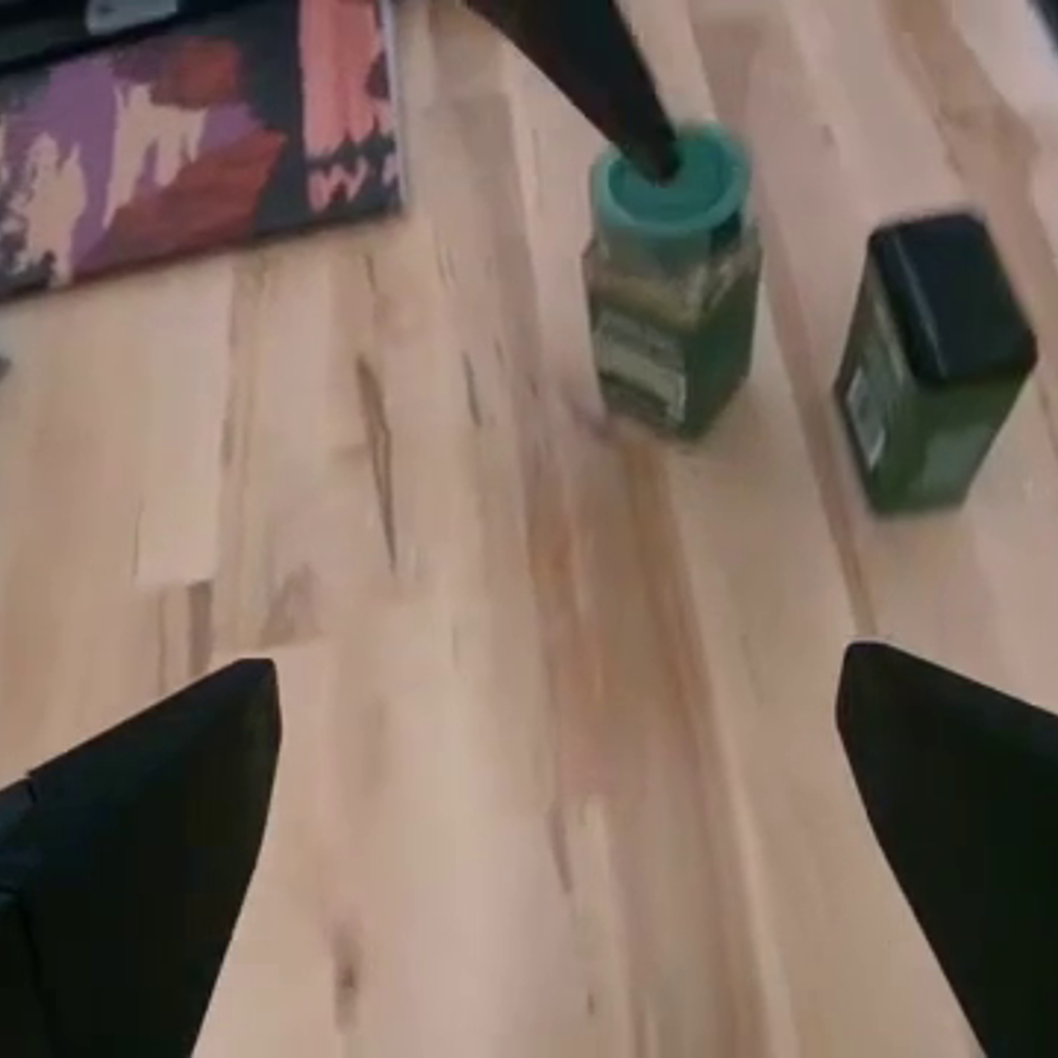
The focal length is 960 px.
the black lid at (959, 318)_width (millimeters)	29
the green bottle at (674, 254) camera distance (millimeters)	260
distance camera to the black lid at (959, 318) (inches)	10.0
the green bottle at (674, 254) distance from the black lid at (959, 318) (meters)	0.078
